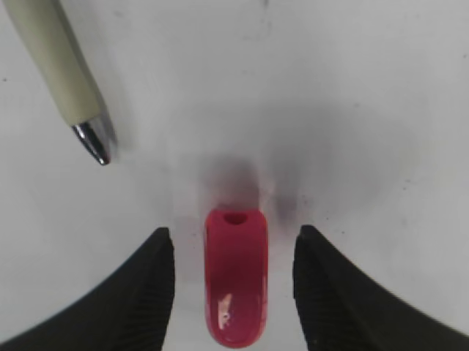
Q1. What horizontal-and-vertical displacement aligns the gripper with the spot at x=234, y=286? (Unit: centimeters)
A1. 0.0cm right; 0.5cm down

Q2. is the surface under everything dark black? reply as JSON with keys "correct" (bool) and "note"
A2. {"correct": false, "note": "The surface is pale grey or white, not black."}

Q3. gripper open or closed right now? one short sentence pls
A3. The gripper is open.

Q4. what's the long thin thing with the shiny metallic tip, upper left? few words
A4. A pen, pale greenish body

